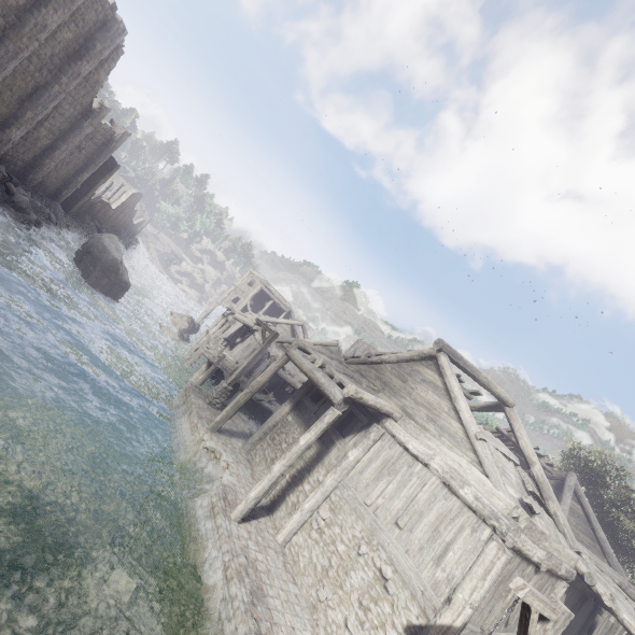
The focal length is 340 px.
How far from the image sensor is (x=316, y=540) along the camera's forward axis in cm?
1065

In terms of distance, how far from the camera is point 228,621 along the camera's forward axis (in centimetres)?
747

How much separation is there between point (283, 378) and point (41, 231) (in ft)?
65.5

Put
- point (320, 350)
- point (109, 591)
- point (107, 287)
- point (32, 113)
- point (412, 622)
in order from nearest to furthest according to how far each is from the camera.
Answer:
point (109, 591), point (412, 622), point (320, 350), point (32, 113), point (107, 287)

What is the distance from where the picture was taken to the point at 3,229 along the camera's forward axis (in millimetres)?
19619

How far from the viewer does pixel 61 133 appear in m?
25.6

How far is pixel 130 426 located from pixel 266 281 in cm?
3092

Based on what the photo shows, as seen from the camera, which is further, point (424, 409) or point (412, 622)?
point (424, 409)

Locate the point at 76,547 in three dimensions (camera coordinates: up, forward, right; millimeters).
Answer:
(-4960, 7300, -5184)

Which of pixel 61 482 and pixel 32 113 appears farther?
pixel 32 113

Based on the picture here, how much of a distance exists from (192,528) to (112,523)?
258 cm

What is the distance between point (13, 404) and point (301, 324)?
86.0 feet

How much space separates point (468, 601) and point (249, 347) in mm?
21451

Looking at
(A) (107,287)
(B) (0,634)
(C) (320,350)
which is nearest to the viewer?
(B) (0,634)

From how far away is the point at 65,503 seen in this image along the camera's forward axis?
26.2ft

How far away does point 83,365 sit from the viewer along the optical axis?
562 inches

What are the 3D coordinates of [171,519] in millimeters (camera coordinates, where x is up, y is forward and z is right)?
(-6045, 10152, -4362)

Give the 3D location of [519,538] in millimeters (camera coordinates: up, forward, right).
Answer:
(-5235, 8045, 4762)

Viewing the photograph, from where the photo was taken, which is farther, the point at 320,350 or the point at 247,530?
the point at 320,350

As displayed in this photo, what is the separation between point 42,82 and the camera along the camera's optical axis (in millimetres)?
20873

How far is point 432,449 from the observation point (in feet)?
33.6

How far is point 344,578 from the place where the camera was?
9450mm

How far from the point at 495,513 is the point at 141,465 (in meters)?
10.7
